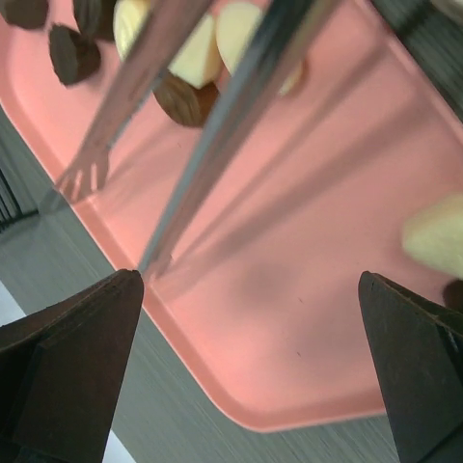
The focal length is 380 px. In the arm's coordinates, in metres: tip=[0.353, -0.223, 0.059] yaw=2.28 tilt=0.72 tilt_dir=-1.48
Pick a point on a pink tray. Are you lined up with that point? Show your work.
Pink tray: pixel (255, 304)
Where the gripper would land if lowered straight down: (303, 238)
Offset right in the picture ≈ -0.027 m
Offset up in the picture ≈ -0.050 m
Picture right, in the arm's axes = (cos(yaw), sin(yaw)) = (cos(2.28), sin(2.28)) = (-0.651, 0.759)
Picture up, in the arm's axes = (-sin(yaw), cos(yaw)) = (-0.759, -0.651)
Move = offset right × picture right + offset up × picture up = -0.027 × (-0.651, 0.759) + (-0.050) × (-0.759, -0.651) = (0.056, 0.012) m
Goal = tip + move = (0.353, -0.223) + (0.056, 0.012) = (0.409, -0.211) m
Length of the move = √(0.056² + 0.012²) = 0.057 m
Lined up (within 0.02 m)? 0.057 ≥ 0.02, so no
